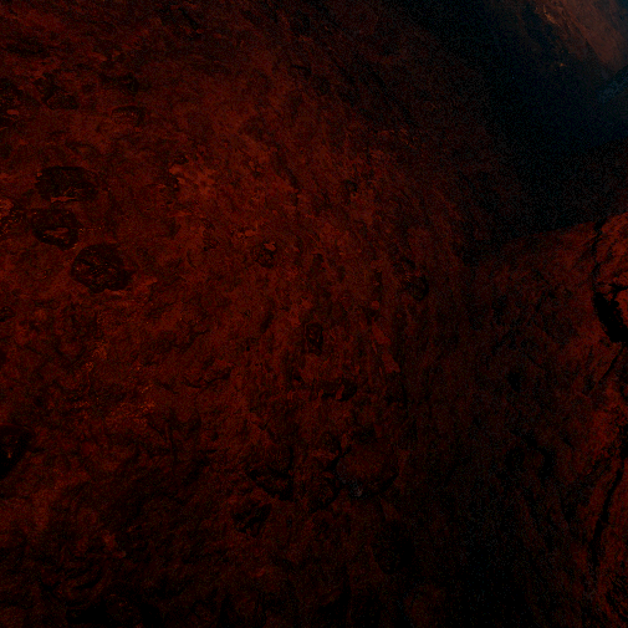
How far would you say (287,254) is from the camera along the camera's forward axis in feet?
7.28

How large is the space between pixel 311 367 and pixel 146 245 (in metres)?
0.97

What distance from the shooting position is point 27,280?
150 centimetres

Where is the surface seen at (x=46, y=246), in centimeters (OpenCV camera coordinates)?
(-106, -27, 157)

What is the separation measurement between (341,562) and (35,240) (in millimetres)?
1880

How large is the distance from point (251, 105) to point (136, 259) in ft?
4.35

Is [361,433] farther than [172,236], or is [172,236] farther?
[361,433]

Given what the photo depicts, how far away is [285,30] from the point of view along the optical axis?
2888 mm

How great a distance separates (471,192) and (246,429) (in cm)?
273

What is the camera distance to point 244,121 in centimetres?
234

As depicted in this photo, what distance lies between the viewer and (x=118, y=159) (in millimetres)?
1861

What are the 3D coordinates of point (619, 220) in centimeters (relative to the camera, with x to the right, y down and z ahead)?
(185, -57, 238)

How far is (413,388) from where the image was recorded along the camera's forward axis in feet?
7.64

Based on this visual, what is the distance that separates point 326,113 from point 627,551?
2.82 meters

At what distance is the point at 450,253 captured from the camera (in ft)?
9.44

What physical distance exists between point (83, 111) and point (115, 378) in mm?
1319

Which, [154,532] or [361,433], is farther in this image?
[361,433]

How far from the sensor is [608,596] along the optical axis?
1458 mm

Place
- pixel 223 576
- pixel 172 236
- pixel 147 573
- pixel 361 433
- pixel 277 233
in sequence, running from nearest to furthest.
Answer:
pixel 147 573
pixel 223 576
pixel 172 236
pixel 361 433
pixel 277 233

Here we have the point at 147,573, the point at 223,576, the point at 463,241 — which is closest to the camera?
the point at 147,573

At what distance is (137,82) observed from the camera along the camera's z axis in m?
2.10

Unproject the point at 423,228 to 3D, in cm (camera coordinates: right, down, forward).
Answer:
(78, -62, 283)

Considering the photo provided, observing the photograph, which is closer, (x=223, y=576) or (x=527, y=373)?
(x=223, y=576)
